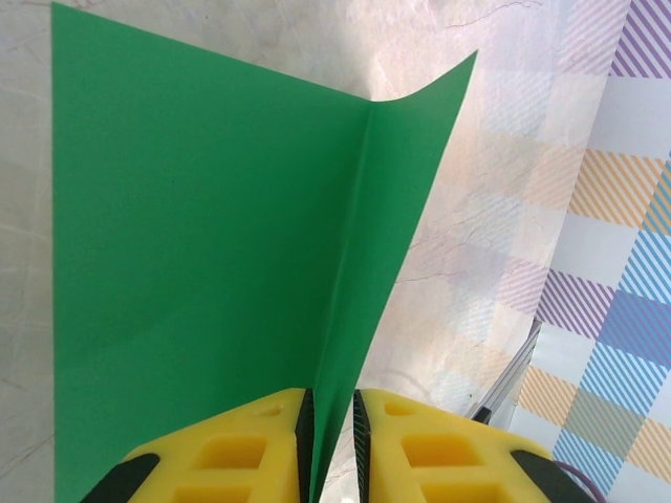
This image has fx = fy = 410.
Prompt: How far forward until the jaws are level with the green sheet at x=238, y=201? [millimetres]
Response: 38 mm forward.

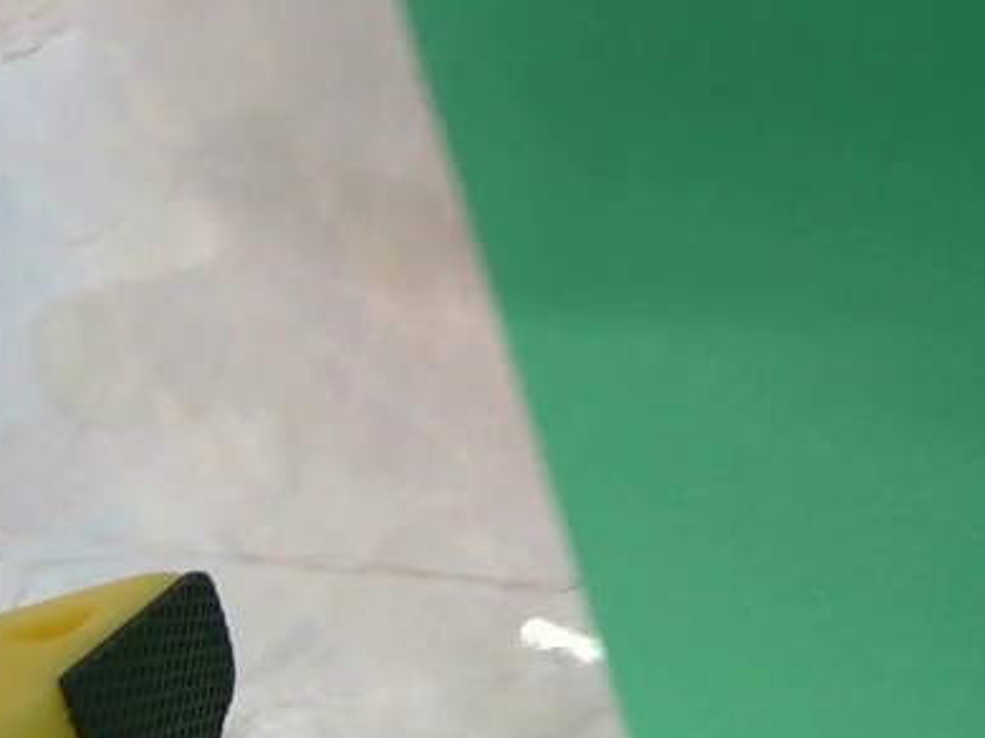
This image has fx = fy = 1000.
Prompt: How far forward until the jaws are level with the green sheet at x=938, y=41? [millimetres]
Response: 13 mm forward.

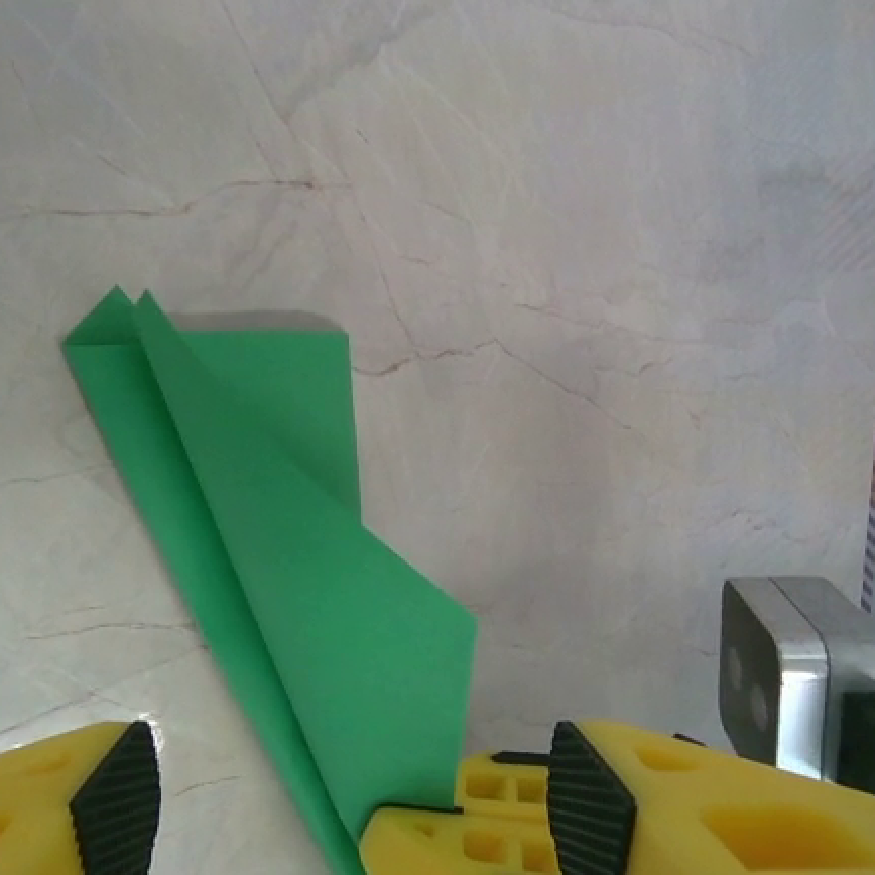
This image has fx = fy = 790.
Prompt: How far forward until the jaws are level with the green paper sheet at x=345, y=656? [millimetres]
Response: 76 mm forward.

